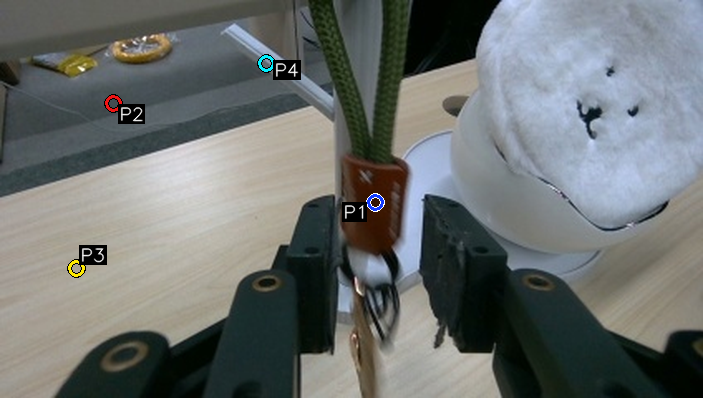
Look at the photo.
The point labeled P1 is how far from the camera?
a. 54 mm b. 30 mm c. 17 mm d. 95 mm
d.
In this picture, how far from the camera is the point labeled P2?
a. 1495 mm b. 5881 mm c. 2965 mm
a.
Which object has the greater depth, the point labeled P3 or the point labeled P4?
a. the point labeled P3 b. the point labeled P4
a.
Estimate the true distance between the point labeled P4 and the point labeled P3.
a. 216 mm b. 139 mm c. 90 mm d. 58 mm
a.
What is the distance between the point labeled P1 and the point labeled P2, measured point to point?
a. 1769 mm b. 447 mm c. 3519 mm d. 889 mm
a.
